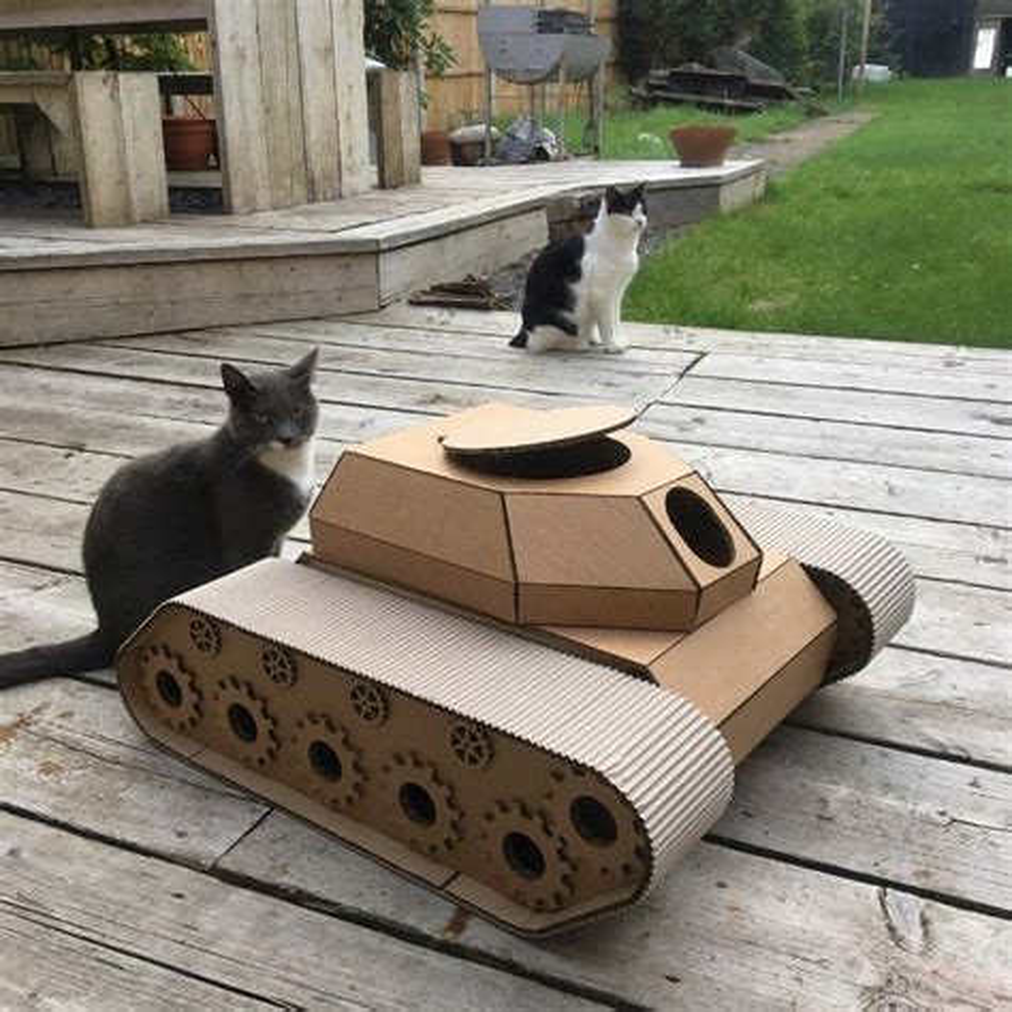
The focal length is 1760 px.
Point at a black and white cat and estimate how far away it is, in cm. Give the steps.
Location: (586, 280)
Edges: (541, 351), (643, 184)
Size in the image = √((643 - 541)² + (351 - 184)²) = 196 px
Real size ≈ 35.5 cm
Depth = focal length × real size / size in the image = 1760 × 35.5 / 196 = 318.8 cm
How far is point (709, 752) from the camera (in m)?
1.840
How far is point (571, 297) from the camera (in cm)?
314.4
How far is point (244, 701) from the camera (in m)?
1.956
